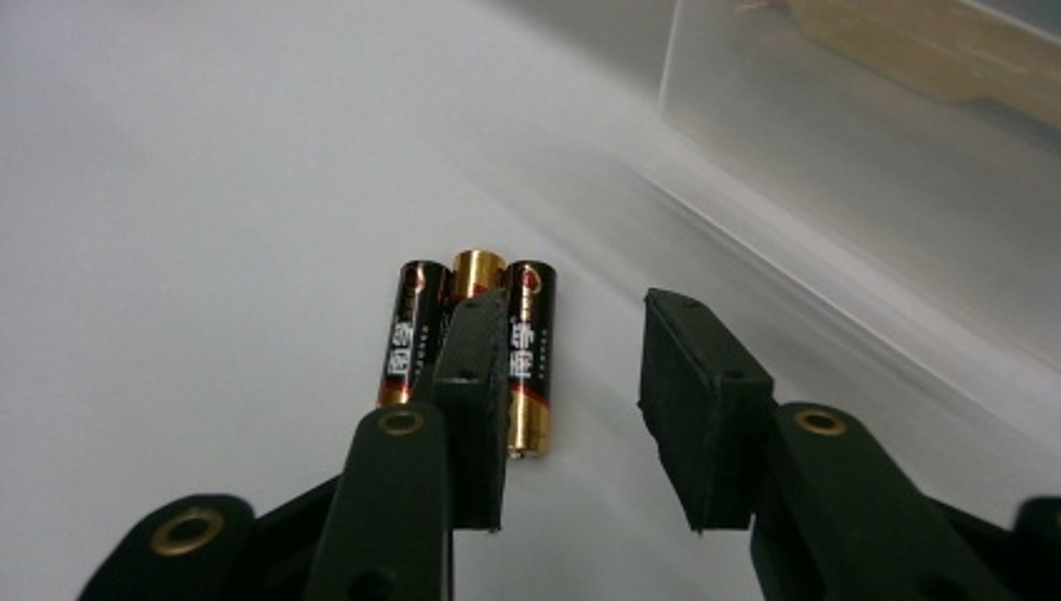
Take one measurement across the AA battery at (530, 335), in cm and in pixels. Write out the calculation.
Real size ≈ 5.0 cm
Endpoints: (530, 261), (530, 454)
Apparent size = 454 − 261 = 193 px
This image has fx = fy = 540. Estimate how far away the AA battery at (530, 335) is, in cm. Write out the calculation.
Distance = focal length × real size / apparent size = 540 × 5.0 / 193 = 14.0 cm
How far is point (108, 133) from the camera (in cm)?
18.7
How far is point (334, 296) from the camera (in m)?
0.156
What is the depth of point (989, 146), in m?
0.162
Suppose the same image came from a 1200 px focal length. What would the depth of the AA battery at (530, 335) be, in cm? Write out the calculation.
Distance = focal length × real size / apparent size = 1200 × 5.0 / 193 = 31.1 cm
